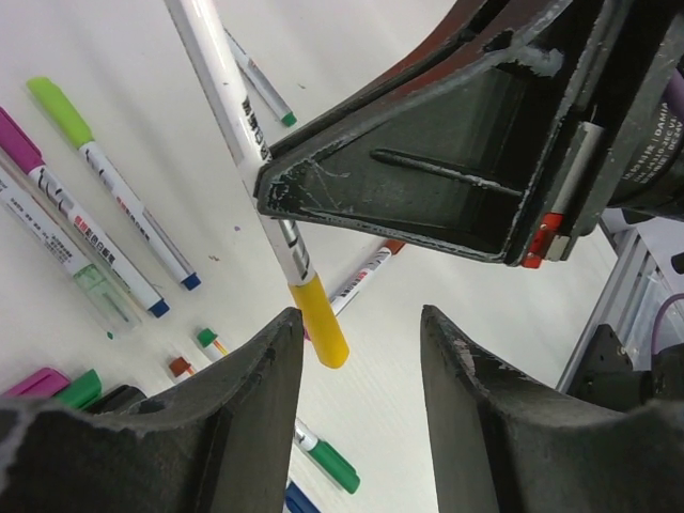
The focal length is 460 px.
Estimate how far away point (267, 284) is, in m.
0.306
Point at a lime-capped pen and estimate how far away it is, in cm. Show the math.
Position in the image: (48, 95)
Opposite edges: (36, 78), (196, 286)
Apparent size = sqrt((196 - 36)^2 + (286 - 78)^2) = 262 px
Actual size ≈ 14.1 cm
Depth = focal length * actual size / apparent size = 460 * 14.1 / 262 = 24.8 cm
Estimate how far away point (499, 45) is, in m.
0.130
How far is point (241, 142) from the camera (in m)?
0.123
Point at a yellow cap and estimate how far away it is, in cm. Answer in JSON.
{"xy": [326, 336], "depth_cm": 16.8}
